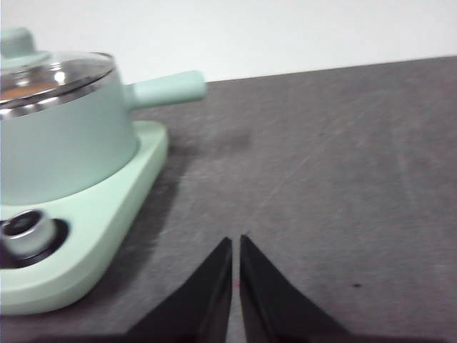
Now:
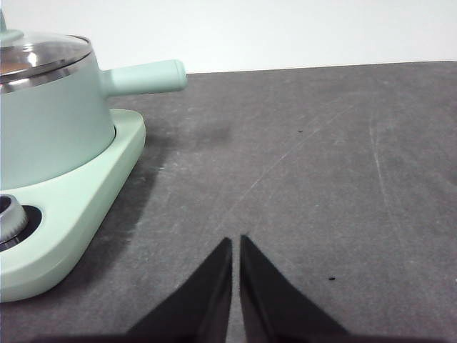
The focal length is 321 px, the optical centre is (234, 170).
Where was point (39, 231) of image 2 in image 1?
[68, 243]
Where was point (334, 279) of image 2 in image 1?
[359, 285]
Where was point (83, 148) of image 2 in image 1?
[108, 162]
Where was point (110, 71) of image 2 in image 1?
[133, 85]
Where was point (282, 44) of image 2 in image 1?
[300, 47]
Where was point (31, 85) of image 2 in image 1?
[59, 103]
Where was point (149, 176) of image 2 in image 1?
[172, 185]
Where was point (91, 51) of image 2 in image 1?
[114, 67]
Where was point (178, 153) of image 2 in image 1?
[199, 161]
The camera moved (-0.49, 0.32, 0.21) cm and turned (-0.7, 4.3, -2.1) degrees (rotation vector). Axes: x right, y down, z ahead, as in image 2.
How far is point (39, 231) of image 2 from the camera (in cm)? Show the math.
Match in image 1: (68, 243)
Lens distortion: small
Without the rotation = (68, 243) rotated by (0.7, -4.3, 2.1) degrees = (34, 235)
Parallax in x = 34 - 39 = -5 px, too small to triangulate
Depth ~ 22.8 cm
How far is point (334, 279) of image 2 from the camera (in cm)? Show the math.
Match in image 1: (359, 285)
Lens distortion: small
Without the rotation = (359, 285) rotated by (0.7, -4.3, 2.1) degrees = (327, 282)
Parallax in x = 327 - 334 = -7 px, too small to triangulate
Depth ~ 24.7 cm
